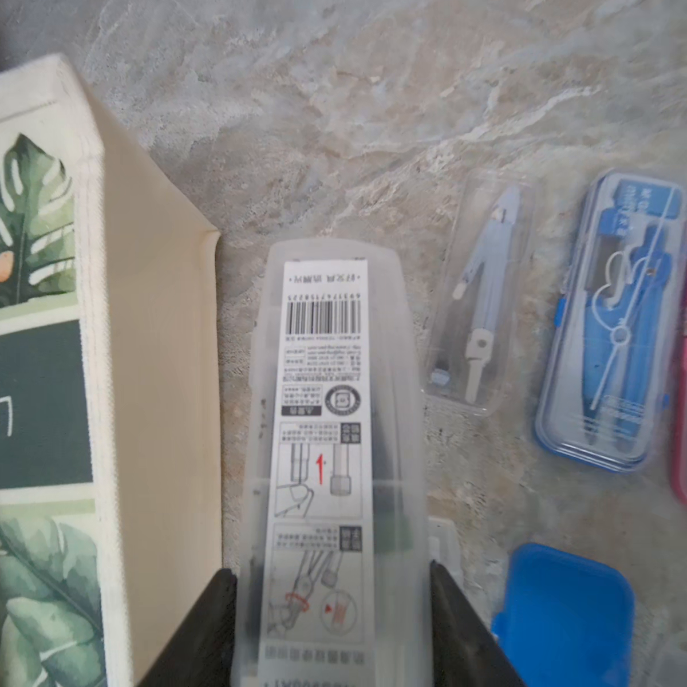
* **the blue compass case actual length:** 15.7 cm
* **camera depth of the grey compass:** 23.0 cm
